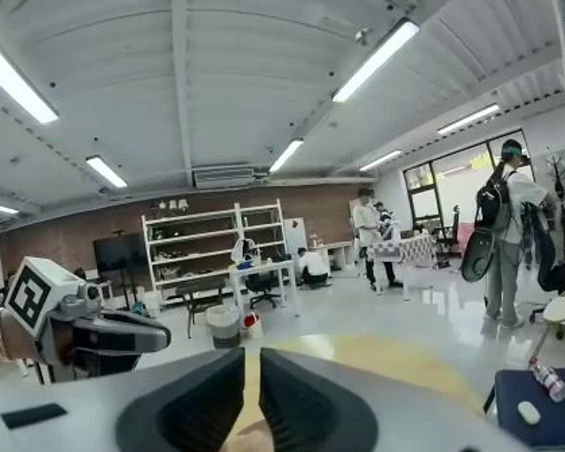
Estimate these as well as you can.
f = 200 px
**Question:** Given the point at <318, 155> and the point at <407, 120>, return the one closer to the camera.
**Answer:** point at <407, 120>

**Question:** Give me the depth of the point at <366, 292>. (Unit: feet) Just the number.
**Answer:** 10.9

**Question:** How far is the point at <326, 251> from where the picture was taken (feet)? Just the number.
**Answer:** 17.7

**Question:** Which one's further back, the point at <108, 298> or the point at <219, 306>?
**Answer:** point at <108, 298>

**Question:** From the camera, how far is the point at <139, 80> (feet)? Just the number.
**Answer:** 5.3

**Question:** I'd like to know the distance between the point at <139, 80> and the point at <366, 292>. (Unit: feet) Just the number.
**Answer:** 14.2

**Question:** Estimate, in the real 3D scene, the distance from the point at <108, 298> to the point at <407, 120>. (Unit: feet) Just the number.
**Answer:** 24.4

